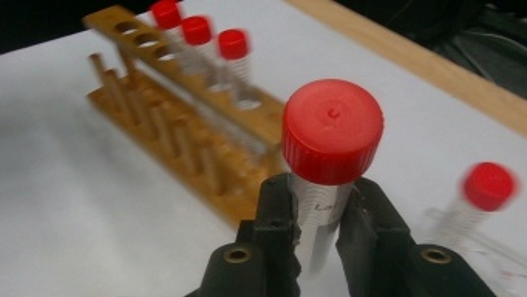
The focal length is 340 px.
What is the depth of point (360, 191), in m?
0.09
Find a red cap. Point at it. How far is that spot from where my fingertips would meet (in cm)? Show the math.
Where the fingertips would meet: at (310, 204), depth: about 11.2 cm
Red cap: at (333, 127), depth: about 5.5 cm
Forward = object depth - fingertip depth = 5.5 - 11.2 = -5.7 cm
Right of the fingertips: about -0.1 cm
Down from the fingertips: about -1.6 cm
Total distance = sqrt(forward^2 + right^2 + down^2) = sqrt((-5.7)^2 + (-0.1)^2 + (-1.6)^2) = 5.9 cm
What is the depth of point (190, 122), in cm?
32.4
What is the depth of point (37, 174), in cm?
30.1
